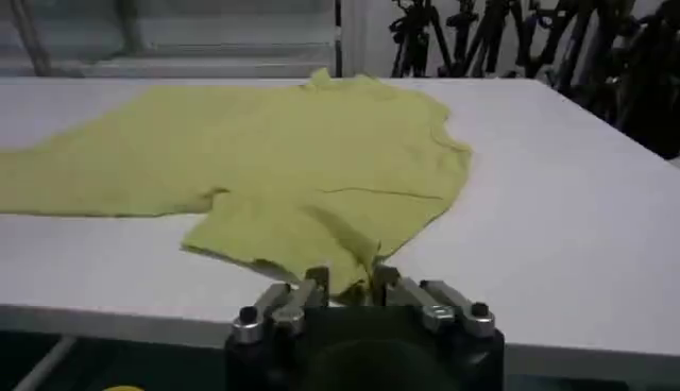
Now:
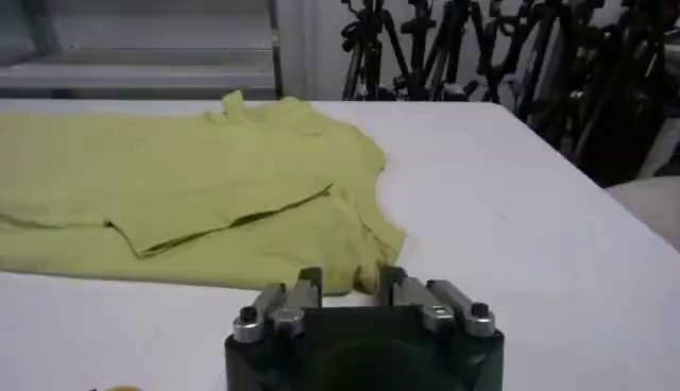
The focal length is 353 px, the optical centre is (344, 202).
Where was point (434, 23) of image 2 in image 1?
[476, 17]
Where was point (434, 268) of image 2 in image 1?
[493, 170]
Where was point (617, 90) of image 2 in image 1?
[654, 77]
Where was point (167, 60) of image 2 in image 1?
[235, 53]
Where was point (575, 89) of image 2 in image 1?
[610, 76]
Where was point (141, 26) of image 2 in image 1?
[211, 24]
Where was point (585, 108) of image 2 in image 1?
[622, 94]
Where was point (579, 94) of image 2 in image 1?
[614, 79]
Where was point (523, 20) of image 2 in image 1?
[561, 13]
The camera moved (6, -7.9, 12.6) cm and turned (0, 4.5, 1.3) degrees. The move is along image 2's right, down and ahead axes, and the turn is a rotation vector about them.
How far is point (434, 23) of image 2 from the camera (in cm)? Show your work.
In image 1: (476, 17)
Lens distortion: small
Without the rotation = (476, 17) rotated by (0, -4.5, -1.3) degrees = (441, 19)
Shift in x = 441 - 434 = 7 px, too small to triangulate
Depth ≈ 98.4 cm
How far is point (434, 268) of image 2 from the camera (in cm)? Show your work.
In image 1: (493, 170)
Lens distortion: small
Without the rotation = (493, 170) rotated by (0, -4.5, -1.3) degrees = (461, 168)
Shift in y = 168 - 268 = -100 px
Pixels from centre = 168 - 202 = -34 px
Depth = (focal length * move down - pixels from centre * move ahead) / shift = (353 * (-7.9) - (-34) * 12.6) / (-100) = (-2788.7 - (-428.4)) / (-100) = -2360.3 / (-100) = 23.6 cm
